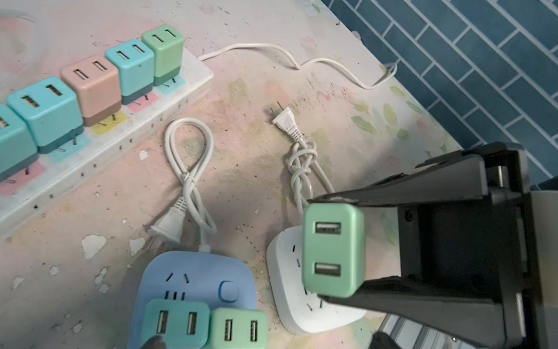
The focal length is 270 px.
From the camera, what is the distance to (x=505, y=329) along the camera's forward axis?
131mm

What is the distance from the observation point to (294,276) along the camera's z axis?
0.881ft

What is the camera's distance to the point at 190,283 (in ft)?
0.746

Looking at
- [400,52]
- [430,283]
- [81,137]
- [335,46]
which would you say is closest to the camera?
[430,283]

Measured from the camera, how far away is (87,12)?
36.3 centimetres

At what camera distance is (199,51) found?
1.355ft

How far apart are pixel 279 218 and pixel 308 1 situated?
0.518 metres

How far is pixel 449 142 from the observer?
0.590 metres

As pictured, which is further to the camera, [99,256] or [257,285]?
[257,285]

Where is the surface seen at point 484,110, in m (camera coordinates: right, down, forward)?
(0.435, -0.124, 0.612)

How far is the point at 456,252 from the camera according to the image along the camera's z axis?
160 millimetres

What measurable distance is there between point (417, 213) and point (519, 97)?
0.564m

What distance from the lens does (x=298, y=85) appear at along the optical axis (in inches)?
18.57

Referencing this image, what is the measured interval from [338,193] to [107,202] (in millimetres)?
230

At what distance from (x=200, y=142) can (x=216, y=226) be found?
10.2 centimetres

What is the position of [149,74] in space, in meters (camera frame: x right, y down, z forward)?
(-0.136, -0.097, 0.284)

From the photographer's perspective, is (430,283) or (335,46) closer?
(430,283)

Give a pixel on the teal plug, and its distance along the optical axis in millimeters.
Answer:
(175, 324), 168 millimeters
